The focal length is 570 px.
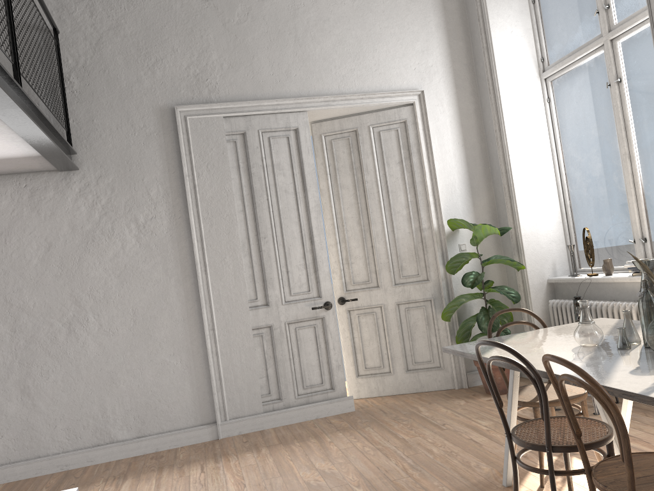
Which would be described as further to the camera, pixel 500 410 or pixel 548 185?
pixel 548 185

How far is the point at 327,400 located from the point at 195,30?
3.57 m

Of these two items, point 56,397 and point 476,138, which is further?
point 476,138

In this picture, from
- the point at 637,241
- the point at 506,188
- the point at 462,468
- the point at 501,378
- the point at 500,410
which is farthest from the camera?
the point at 506,188

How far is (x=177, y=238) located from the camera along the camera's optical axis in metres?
4.95

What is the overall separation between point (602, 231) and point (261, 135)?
317cm

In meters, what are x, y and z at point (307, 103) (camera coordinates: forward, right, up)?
(5.30, -0.18, 1.37)

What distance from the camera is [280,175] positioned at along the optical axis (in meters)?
5.25

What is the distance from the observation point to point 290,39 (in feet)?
17.4

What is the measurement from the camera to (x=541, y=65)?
5460 mm

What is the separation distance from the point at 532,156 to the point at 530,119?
36 centimetres

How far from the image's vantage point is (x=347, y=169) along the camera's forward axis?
5692mm

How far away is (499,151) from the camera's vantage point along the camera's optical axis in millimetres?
5447

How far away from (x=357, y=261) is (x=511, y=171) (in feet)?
5.61

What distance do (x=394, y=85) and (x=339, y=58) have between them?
1.95ft

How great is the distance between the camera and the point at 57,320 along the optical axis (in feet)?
15.4

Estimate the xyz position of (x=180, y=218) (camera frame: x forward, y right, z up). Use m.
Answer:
(4.97, -1.29, 0.28)

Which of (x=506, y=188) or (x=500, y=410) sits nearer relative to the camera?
(x=500, y=410)

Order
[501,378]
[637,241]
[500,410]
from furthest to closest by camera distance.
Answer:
[501,378] > [637,241] > [500,410]

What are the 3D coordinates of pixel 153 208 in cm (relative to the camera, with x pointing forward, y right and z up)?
(492, -151, 36)

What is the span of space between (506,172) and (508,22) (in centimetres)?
145

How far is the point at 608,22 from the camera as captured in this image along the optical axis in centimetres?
460

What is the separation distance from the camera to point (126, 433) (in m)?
4.76
